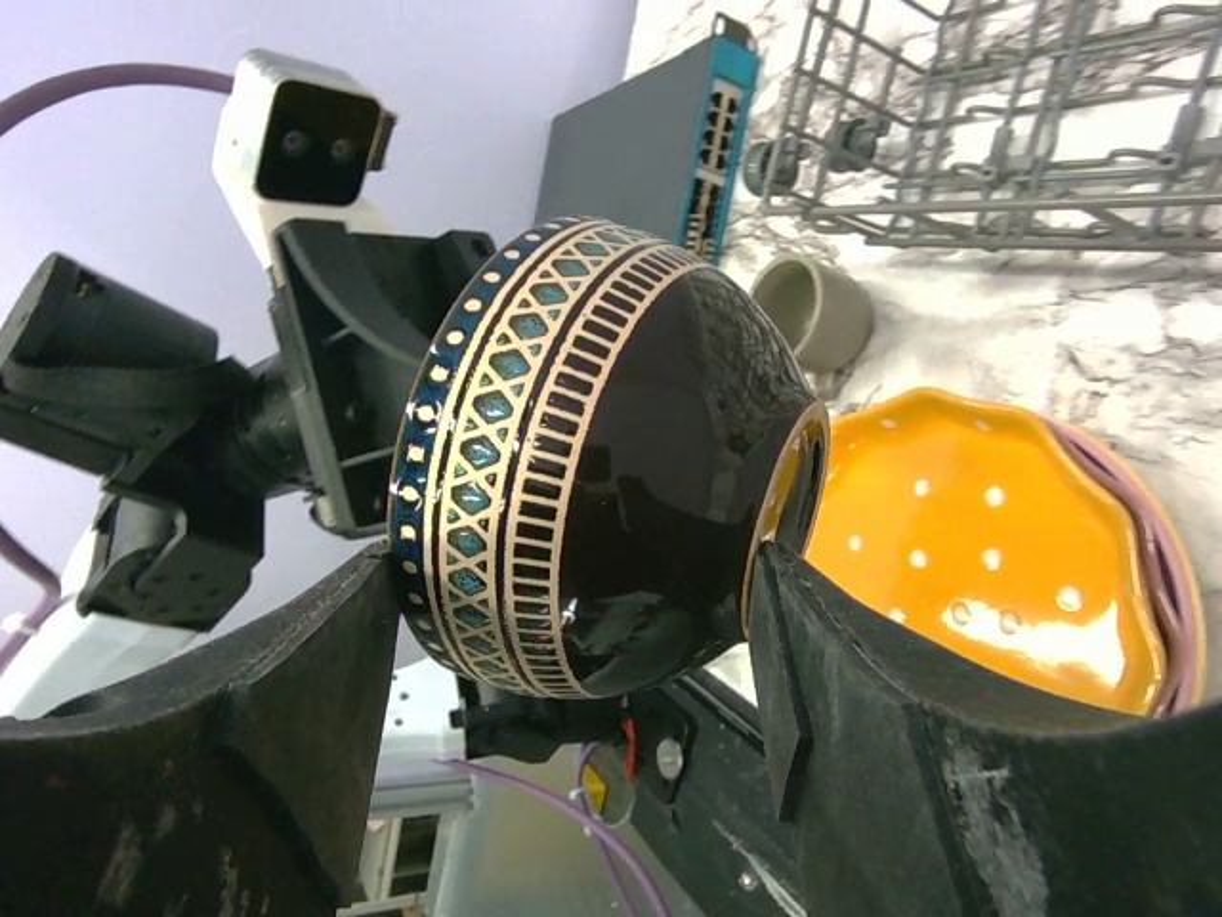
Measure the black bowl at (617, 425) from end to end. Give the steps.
Physical size ≈ 9.2 cm
Edges: (533, 695), (681, 249)
Size in pixels = √((681 - 533)² + (695 - 249)²) = 470 px
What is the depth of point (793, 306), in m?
0.470
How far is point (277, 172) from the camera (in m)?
0.246
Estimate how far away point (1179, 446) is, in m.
0.299
